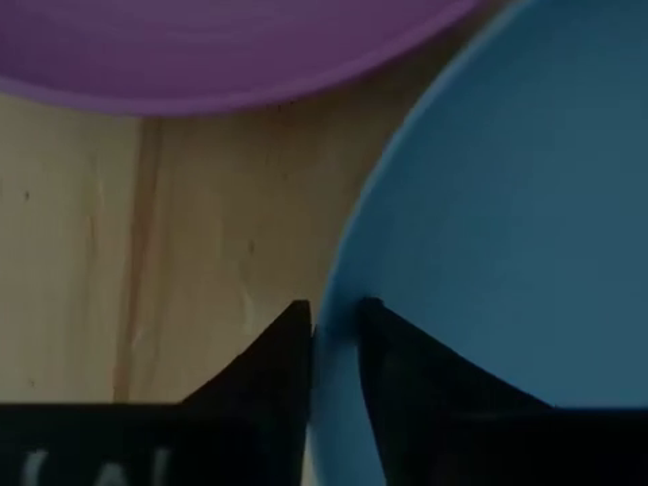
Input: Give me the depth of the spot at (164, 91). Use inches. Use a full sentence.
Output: Looking through the camera, the spot at (164, 91) is about 3.4 inches away.
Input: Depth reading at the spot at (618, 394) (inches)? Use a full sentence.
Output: From where the picture was taken, the spot at (618, 394) is about 5.1 inches away.
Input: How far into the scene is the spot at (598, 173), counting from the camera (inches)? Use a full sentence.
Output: As far as I can tell, the spot at (598, 173) is 4.4 inches from the camera.
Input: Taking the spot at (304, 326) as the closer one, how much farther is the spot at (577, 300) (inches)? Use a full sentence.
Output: The camera's distance to the spot at (577, 300) is greater than its distance to the spot at (304, 326) by 1.2 inches.
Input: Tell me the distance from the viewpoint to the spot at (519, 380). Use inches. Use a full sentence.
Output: Relative to the camera, the spot at (519, 380) sits at a depth of 4.9 inches.
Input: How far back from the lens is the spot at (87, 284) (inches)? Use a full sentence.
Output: In camera coordinates, the spot at (87, 284) has a depth of 4.6 inches.
